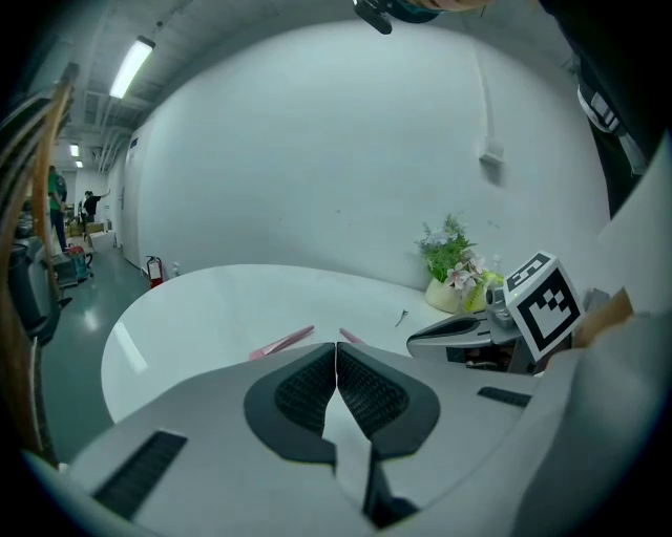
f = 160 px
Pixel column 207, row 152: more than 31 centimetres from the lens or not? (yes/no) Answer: yes
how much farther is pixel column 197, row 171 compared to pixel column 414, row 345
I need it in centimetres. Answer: 57.3 centimetres
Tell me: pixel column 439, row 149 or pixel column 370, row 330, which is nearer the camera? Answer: pixel column 370, row 330
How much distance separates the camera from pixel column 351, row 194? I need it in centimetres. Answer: 56.4 centimetres
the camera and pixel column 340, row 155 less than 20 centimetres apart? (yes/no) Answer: no
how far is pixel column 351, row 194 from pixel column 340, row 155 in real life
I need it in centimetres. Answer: 16.3 centimetres
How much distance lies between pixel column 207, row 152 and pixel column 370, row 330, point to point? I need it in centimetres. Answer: 124.7 centimetres
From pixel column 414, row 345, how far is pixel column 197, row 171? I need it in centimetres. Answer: 132.3 centimetres
